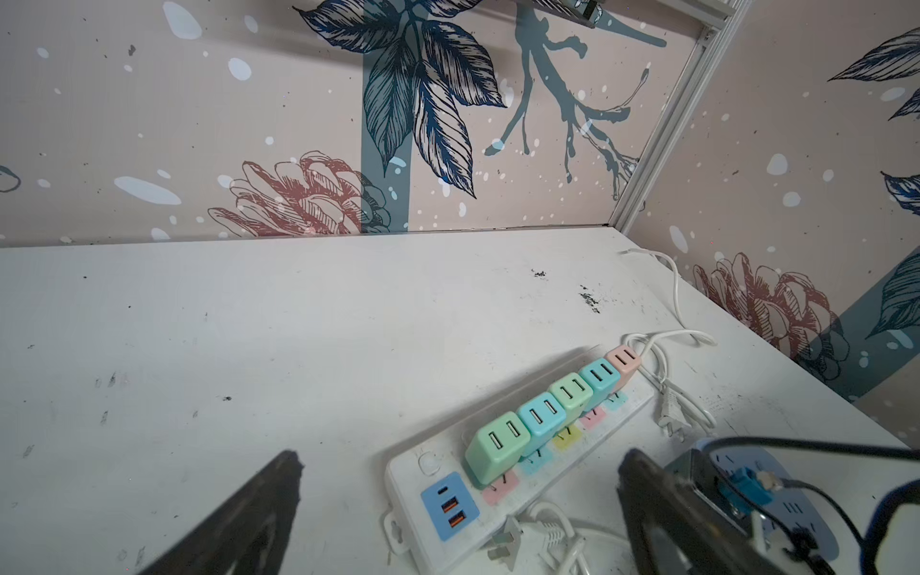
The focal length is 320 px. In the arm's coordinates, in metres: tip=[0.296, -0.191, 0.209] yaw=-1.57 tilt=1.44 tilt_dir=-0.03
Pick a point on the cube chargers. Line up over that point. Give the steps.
Cube chargers: at (552, 408)
Going straight down, the gripper lands: below the image
Error right in the image: about 0.109 m
Error up in the image: about 0.116 m
Image right, in the arm's axes = (cos(yaw), sin(yaw)) = (cos(-1.57), sin(-1.57)) = (0.001, -1.000)
Image up, in the arm's axes = (-sin(yaw), cos(yaw)) = (1.000, 0.001)
Move = error right * image right + error up * image up = 0.109 * (0.001, -1.000) + 0.116 * (1.000, 0.001) = (0.116, -0.109) m
Target = tip + move = (0.296, -0.191) + (0.116, -0.109) = (0.412, -0.300) m
Distance to move = sqrt(0.116^2 + (-0.109)^2) = 0.159 m
Already lined up (within 0.02 m)? 0.159 >= 0.02, so no
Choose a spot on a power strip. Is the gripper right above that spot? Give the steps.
Power strip: at (616, 418)
Going straight down, the gripper lands: below the image
Error right in the image: about 0.205 m
Error up in the image: about 0.148 m
Image right, in the arm's axes = (cos(yaw), sin(yaw)) = (cos(-1.57), sin(-1.57)) = (0.001, -1.000)
Image up, in the arm's axes = (-sin(yaw), cos(yaw)) = (1.000, 0.001)
Move = error right * image right + error up * image up = 0.205 * (0.001, -1.000) + 0.148 * (1.000, 0.001) = (0.148, -0.205) m
Target = tip + move = (0.296, -0.191) + (0.148, -0.205) = (0.444, -0.396) m
Distance to move = sqrt(0.148^2 + (-0.205)^2) = 0.253 m
Lined up (within 0.02 m)? 0.253 >= 0.02, so no
